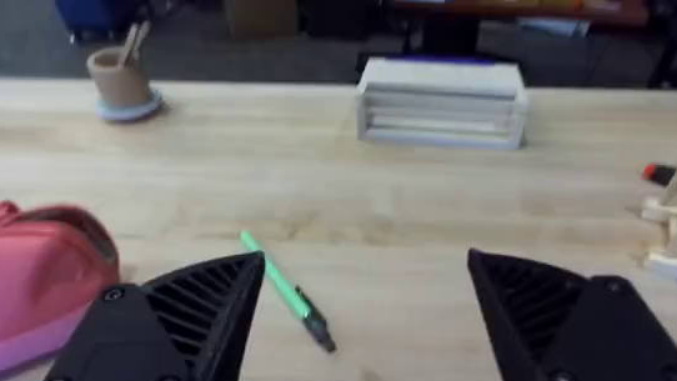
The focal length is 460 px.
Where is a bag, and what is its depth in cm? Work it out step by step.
Pixel: (24, 281)
Endpoints: (37, 207), (37, 357)
Span in the image = 357 − 207 = 150 px
Actual span ≈ 10.1 cm
Depth = focal length × actual span ÷ span in the image = 460 × 10.1 ÷ 150 = 31.0 cm
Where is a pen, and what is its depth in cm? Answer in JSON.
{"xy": [285, 291], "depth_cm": 35.2}
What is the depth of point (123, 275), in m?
0.378
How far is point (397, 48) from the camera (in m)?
2.949
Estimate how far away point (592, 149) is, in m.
0.508
